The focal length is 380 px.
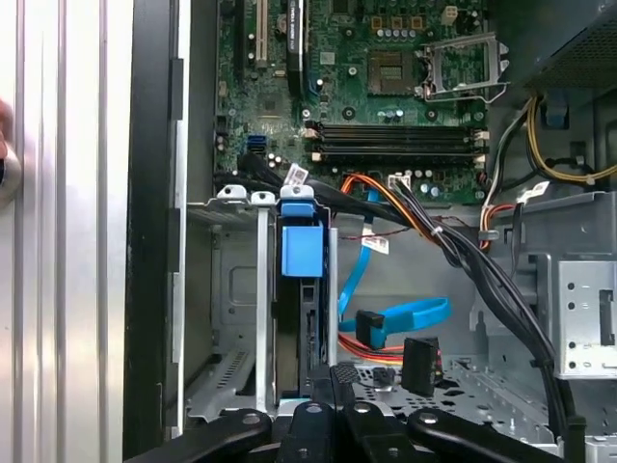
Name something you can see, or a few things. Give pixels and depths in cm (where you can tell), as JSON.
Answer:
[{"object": "drive cage", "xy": [236, 288], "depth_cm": 35.3}, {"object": "disk", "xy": [296, 288], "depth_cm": 20.4}, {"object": "motherboard", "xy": [386, 58], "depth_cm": 34.6}, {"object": "blue cable", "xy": [405, 314]}]

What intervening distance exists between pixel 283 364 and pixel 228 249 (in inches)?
6.77

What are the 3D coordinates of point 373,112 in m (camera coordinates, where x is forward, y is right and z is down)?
(0.346, 0.061, -0.112)

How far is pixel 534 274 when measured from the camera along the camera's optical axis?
1.133ft

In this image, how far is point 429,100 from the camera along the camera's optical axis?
34.1 centimetres

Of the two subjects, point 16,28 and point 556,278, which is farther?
point 16,28

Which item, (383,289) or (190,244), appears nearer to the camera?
(190,244)

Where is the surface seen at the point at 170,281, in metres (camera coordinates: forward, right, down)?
(0.188, -0.067, 0.022)

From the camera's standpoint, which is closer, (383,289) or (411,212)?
(411,212)

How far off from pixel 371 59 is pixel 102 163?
0.886ft

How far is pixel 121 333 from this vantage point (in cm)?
35.6

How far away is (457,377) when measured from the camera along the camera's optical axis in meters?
0.32

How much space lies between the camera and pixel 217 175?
1.040 feet

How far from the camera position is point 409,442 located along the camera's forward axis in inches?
3.60

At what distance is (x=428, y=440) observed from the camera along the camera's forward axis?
10.0 cm

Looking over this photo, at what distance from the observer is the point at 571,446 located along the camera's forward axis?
188mm

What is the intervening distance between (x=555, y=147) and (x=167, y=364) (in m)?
0.38

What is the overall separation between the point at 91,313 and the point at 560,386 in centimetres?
37.5
